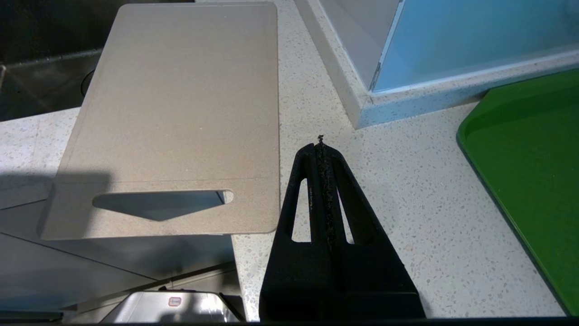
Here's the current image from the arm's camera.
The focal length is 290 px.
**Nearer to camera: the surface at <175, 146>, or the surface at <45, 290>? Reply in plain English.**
That would be the surface at <175, 146>.

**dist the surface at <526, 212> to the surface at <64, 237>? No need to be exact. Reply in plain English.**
Just about 484 mm.

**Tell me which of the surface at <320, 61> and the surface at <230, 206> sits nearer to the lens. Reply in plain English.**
The surface at <230, 206>, I think.

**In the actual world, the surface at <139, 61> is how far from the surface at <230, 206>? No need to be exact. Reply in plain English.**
Close to 265 mm.

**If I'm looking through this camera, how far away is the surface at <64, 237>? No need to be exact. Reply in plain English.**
298 mm.

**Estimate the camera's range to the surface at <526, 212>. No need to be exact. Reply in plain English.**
About 306 mm from the camera.

